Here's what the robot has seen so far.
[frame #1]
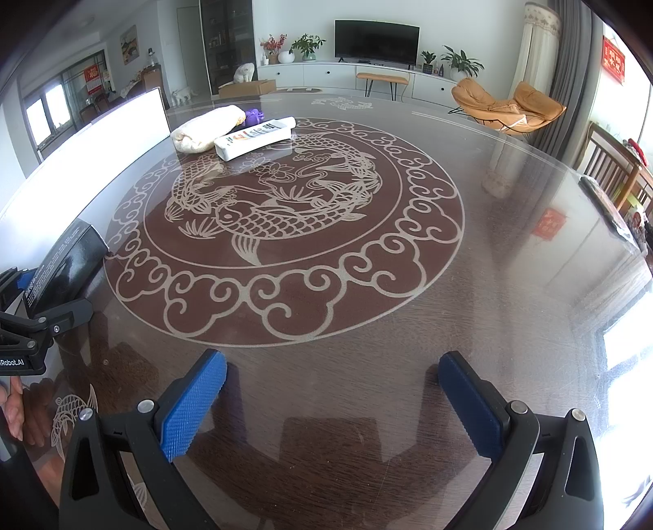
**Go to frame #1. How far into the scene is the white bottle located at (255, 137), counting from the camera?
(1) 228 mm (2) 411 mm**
(1)

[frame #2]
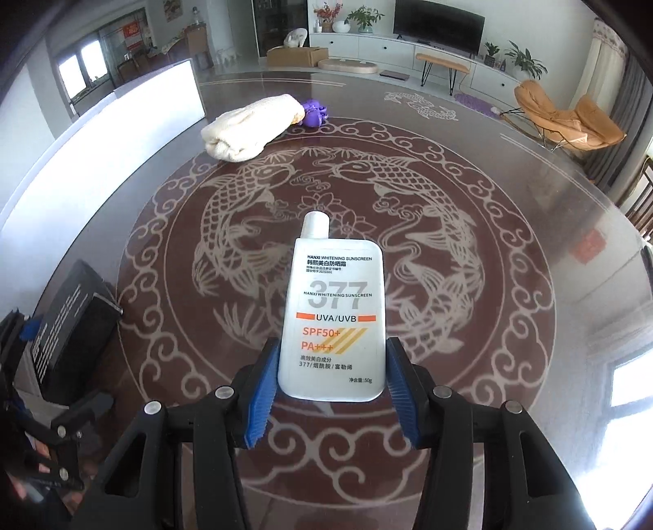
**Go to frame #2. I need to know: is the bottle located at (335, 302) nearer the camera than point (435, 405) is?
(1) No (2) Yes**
(1)

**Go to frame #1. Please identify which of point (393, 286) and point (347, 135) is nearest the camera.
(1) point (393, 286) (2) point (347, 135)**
(1)

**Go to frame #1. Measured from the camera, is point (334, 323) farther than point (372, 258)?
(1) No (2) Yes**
(1)

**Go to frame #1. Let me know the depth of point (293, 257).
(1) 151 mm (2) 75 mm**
(1)

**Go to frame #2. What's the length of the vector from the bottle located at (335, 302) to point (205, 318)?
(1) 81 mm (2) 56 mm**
(1)

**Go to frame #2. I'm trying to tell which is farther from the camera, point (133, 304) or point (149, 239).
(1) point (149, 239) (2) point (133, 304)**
(1)

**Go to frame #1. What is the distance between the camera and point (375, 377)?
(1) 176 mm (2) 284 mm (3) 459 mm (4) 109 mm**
(4)

